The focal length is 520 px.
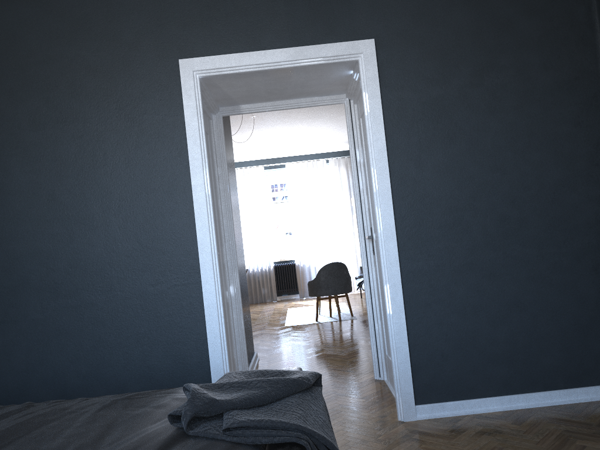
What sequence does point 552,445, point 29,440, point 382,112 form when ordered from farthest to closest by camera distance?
point 382,112, point 552,445, point 29,440

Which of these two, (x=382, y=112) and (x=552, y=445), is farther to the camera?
(x=382, y=112)

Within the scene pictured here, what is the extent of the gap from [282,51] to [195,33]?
53 centimetres

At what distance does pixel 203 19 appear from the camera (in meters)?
3.13

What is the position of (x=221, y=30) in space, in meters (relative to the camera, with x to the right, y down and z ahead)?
(-0.48, -1.22, 3.13)

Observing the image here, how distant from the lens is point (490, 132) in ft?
10.2

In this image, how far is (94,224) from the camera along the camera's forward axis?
3.11 meters

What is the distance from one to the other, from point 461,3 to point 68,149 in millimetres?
2519

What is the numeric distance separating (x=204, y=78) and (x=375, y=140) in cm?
118

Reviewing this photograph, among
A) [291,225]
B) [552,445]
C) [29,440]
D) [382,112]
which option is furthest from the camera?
[291,225]

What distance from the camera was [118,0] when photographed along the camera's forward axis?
314cm

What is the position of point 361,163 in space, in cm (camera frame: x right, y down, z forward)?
(47, -54, 397)

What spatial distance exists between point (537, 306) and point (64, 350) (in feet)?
9.28

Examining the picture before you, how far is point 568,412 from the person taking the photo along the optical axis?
2.93m

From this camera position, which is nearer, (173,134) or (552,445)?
(552,445)

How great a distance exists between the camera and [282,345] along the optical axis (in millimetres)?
5808

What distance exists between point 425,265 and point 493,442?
101 centimetres

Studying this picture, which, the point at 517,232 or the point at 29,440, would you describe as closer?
the point at 29,440

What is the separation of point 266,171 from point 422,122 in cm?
815

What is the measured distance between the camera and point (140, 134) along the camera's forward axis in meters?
3.12

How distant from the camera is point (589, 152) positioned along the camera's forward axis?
3.12 meters

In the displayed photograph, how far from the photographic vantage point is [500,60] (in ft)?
10.3

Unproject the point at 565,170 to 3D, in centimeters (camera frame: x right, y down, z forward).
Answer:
(159, -38, 312)
